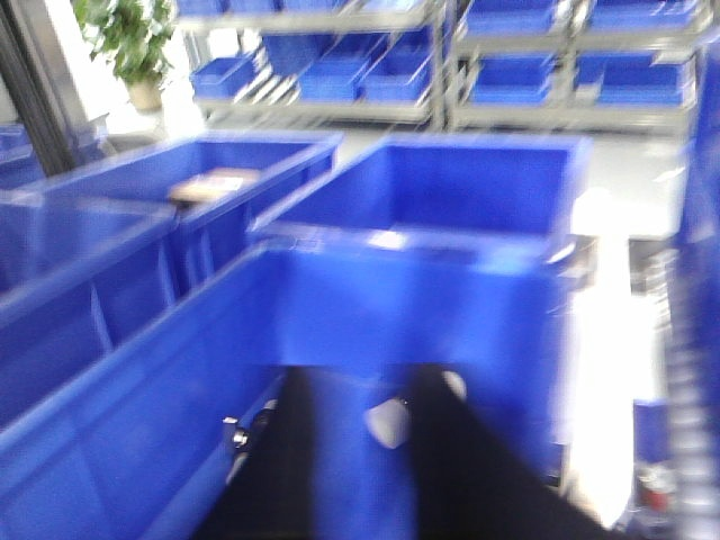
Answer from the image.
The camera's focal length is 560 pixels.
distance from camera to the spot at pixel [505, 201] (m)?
0.955 m
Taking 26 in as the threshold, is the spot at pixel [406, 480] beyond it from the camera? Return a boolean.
false
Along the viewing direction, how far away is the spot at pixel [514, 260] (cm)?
52.1 cm
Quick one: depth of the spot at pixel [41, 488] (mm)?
357 mm
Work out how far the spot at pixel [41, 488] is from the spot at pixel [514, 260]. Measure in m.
0.409 m
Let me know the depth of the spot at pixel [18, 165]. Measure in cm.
109.2 cm
